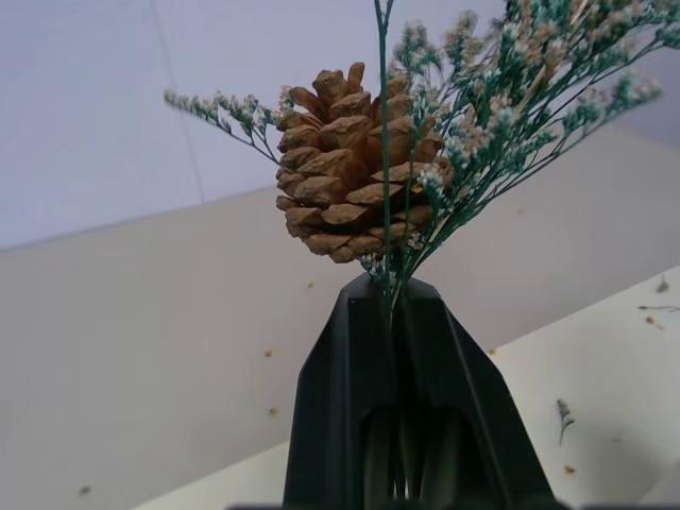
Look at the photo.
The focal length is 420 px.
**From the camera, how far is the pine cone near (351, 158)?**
It's 3.7 inches away.

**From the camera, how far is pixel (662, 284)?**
It's 17.4 inches away.

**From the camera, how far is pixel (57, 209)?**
It's 20.1 inches away.

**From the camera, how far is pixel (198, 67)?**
It's 19.0 inches away.

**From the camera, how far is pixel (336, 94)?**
It's 4.1 inches away.

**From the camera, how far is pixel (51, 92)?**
It's 17.3 inches away.

